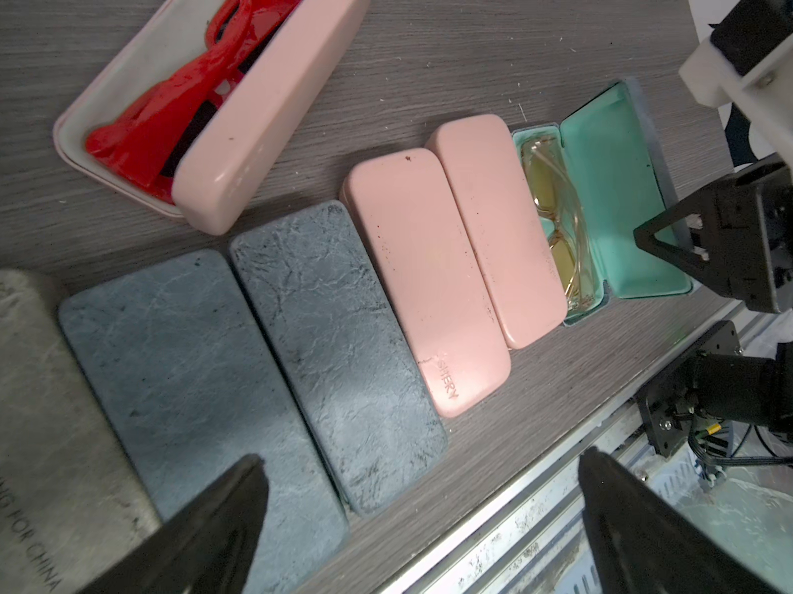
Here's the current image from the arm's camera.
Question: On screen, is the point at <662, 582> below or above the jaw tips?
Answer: below

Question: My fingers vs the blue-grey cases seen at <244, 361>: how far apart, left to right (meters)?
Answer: 0.084 m left

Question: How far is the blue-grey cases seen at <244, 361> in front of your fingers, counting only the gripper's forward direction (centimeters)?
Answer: 6.5 cm

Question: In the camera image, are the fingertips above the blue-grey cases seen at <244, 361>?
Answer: no

